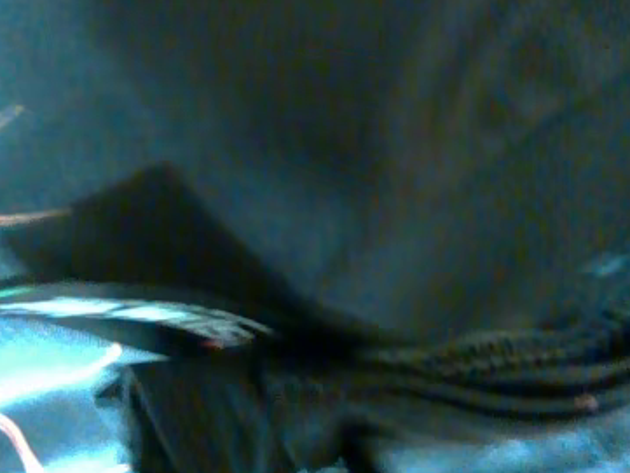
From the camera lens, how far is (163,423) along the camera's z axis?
85 millimetres

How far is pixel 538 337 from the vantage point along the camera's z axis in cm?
9.7

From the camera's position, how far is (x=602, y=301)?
9.6 centimetres

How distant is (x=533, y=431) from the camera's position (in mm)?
97

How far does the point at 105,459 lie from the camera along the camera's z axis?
0.332 feet

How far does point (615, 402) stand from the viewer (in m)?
0.098
